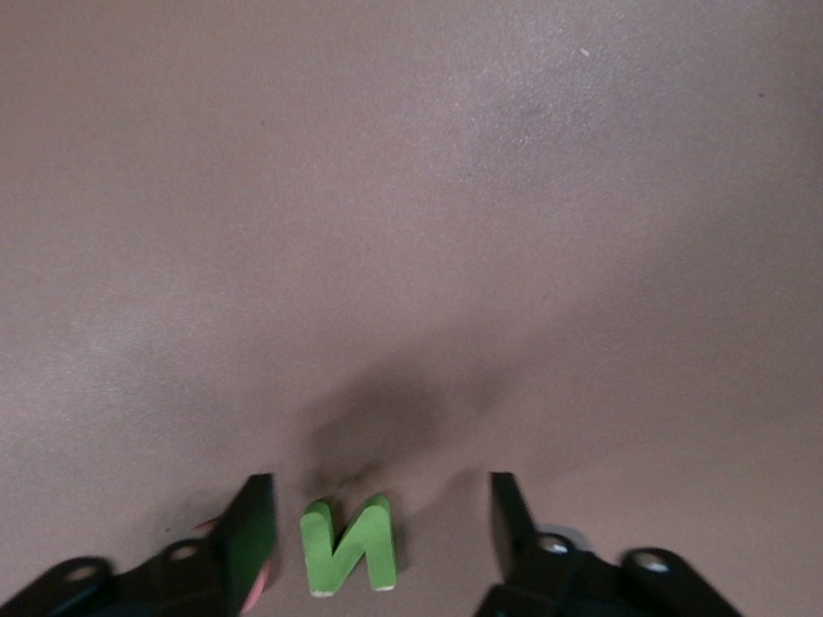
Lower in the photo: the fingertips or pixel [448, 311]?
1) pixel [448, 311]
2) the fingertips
2
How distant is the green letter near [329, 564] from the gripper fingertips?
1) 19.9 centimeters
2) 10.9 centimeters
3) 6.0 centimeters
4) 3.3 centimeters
4
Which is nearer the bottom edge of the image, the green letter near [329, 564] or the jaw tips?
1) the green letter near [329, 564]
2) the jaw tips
1
